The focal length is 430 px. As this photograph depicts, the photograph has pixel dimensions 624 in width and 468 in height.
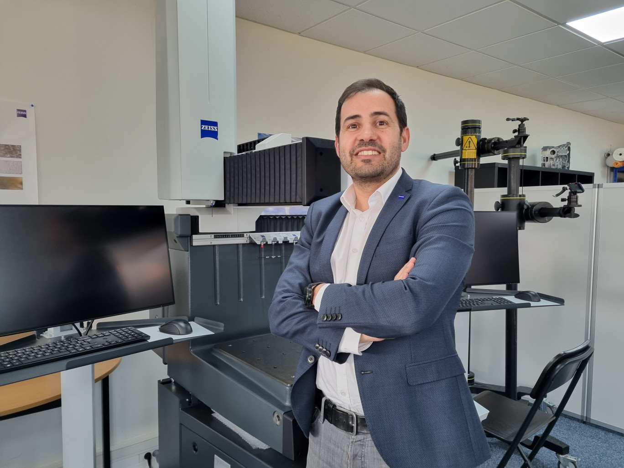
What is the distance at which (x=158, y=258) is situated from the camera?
136 centimetres

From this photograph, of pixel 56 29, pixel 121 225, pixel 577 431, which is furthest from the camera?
pixel 577 431

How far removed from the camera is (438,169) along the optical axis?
4.03m

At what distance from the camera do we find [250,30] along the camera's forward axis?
2.81m

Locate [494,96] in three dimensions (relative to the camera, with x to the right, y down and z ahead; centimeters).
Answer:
(192, -145, 452)

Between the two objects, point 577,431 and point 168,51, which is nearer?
point 168,51

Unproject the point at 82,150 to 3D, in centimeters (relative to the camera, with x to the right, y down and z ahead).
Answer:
(-118, -43, 220)

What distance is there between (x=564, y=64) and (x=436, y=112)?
1132 mm

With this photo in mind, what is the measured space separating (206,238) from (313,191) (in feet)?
1.65

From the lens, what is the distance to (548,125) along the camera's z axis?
17.2 feet

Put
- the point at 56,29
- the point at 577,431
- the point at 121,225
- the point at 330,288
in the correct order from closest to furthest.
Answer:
the point at 330,288
the point at 121,225
the point at 56,29
the point at 577,431

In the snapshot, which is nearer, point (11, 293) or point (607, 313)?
point (11, 293)

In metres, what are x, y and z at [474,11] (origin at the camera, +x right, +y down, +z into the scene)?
(1.02, -1.40, 2.71)

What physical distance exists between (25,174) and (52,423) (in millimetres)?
1221

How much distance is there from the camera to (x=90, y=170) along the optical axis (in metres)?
2.23

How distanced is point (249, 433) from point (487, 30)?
9.84 ft

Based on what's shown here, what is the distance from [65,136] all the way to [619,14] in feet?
11.3

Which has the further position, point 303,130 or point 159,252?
point 303,130

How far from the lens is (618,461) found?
229 cm

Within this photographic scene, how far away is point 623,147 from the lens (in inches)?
259

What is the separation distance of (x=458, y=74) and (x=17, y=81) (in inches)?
137

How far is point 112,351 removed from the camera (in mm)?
1161

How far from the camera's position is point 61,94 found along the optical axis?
2.13 metres
